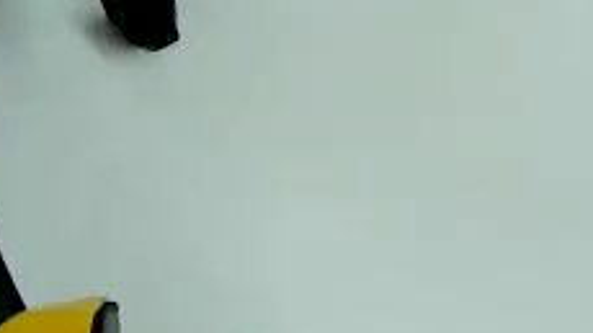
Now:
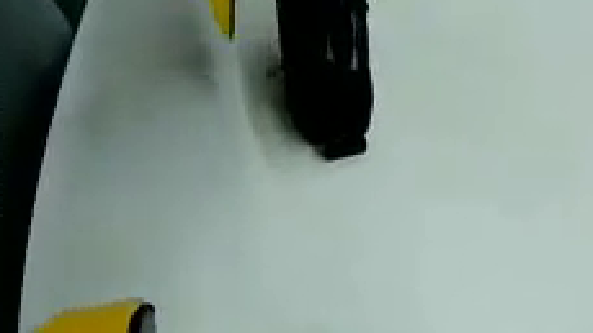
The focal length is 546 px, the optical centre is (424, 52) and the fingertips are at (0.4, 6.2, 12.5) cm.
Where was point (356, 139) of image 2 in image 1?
[172, 33]
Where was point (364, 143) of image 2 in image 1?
[178, 34]
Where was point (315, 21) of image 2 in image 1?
out of view
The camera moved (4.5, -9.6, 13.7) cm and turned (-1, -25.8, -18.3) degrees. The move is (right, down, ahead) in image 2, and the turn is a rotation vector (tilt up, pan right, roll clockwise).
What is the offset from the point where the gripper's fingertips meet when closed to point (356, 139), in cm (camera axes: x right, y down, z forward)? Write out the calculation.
Same point in image 1: (172, 33)
Lens distortion: significant, but it mostly cancels in the depth
Corrected for the turn = (172, 33) rotated by (1, 25.8, 18.3) degrees = (448, -9)
Shift in y = -9 − 139 = -148 px
Pixels from centre = -9 − 52 = -61 px
Depth = (focal length × move down − pixels from centre × move ahead) / shift = (546 × (-9.6) − (-61) × 13.7) / (-148) = (-5241.6 − (-835.7)) / (-148) = -4405.9 / (-148) = 29.8 cm
Right of the camera = (x − centre x) × depth / focal length = (356 − 424) × 29.8 / 546 = -3.7 cm
Down from the camera = (y − centre y) × depth / focal length = (139 − 52) × 29.8 / 546 = 4.7 cm
From the fingertips = (right, down, depth) − fingertips = (-3.7, 4.7, 29.8) − (0.4, 6.2, 12.5) = (-4.1, -1.5, 17.3) cm
Is that point where the fingertips would close? no
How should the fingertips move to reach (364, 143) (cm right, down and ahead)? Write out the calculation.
Same point in image 1: (178, 34)
Lens distortion: significant, but it mostly cancels in the depth
Corrected for the turn = (178, 34) rotated by (1, 25.8, 18.3) degrees = (452, -6)
Shift in y = -6 − 143 = -149 px
Pixels from centre = -6 − 52 = -58 px
Depth = (focal length × move down − pixels from centre × move ahead) / shift = (546 × (-9.6) − (-58) × 13.7) / (-149) = (-5241.6 − (-794.6)) / (-149) = -4447 / (-149) = 29.8 cm
Right of the camera = (x − centre x) × depth / focal length = (364 − 424) × 29.8 / 546 = -3.3 cm
Down from the camera = (y − centre y) × depth / focal length = (143 − 52) × 29.8 / 546 = 5.0 cm
From the fingertips = (right, down, depth) − fingertips = (-3.3, 5.0, 29.8) − (0.4, 6.2, 12.5) = (-3.7, -1.2, 17.3) cm
Is that point where the fingertips would close? no
